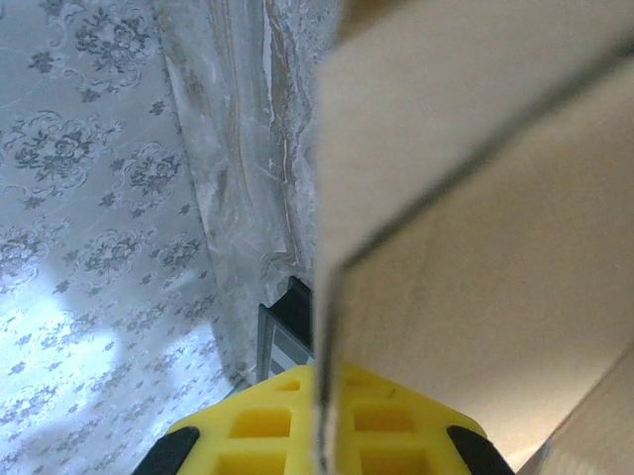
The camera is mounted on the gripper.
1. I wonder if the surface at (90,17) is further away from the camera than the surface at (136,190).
no
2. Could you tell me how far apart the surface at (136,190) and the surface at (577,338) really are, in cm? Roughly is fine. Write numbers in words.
thirty-three centimetres
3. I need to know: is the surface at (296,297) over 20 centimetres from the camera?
yes
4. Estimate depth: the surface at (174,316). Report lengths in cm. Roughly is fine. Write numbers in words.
forty-nine centimetres
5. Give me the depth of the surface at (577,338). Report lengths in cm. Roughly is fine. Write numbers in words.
sixteen centimetres
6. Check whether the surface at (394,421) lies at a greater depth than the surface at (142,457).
no
